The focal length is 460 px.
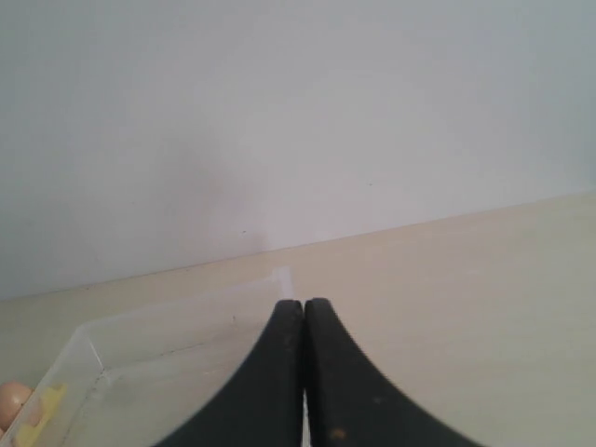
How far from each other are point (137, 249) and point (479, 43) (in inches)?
22.96

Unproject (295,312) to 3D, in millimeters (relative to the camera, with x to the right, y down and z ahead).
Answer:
(0, 25, 107)

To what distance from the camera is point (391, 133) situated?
0.66m

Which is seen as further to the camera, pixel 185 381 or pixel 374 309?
pixel 374 309

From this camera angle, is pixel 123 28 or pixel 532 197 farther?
pixel 532 197

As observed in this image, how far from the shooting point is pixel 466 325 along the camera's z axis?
0.47 m

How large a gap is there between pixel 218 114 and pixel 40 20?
9.74 inches

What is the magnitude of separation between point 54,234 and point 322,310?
72.2 centimetres

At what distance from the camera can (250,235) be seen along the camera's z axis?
0.73m

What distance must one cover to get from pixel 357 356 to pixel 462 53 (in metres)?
0.61

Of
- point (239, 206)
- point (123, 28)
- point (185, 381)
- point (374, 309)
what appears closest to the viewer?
point (185, 381)

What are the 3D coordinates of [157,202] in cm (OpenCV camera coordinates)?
(-21.1, -0.4, 70.1)

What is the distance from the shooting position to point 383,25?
600 millimetres

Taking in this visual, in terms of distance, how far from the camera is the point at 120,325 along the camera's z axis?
0.51 meters

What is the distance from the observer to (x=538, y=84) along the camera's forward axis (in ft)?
2.08

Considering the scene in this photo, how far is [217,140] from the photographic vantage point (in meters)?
0.66

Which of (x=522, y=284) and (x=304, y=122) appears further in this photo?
(x=304, y=122)

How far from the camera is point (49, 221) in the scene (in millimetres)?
711

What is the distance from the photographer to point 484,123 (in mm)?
657

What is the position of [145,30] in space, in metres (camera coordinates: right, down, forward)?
(-0.194, -0.226, 0.597)

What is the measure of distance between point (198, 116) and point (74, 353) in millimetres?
338

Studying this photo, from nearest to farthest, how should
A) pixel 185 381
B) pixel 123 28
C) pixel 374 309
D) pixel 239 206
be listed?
pixel 185 381, pixel 374 309, pixel 123 28, pixel 239 206

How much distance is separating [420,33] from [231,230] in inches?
15.45
